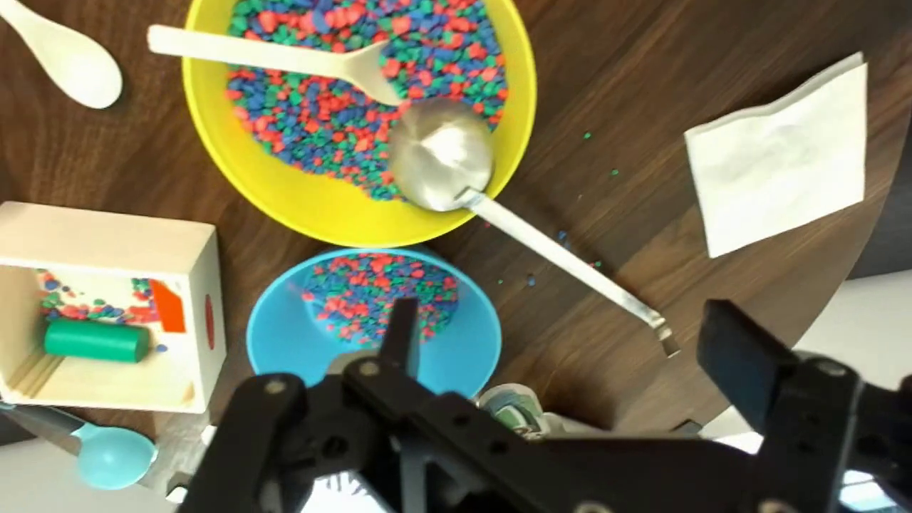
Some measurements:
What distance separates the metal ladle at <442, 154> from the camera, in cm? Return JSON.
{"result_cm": 28.8}
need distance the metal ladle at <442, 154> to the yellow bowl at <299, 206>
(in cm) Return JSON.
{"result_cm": 9.2}
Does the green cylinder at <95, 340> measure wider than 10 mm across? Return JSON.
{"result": true}
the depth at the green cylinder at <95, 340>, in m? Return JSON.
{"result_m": 0.391}
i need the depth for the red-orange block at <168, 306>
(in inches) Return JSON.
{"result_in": 14.6}
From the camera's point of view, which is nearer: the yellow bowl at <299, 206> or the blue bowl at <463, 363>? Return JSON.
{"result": "yellow bowl"}
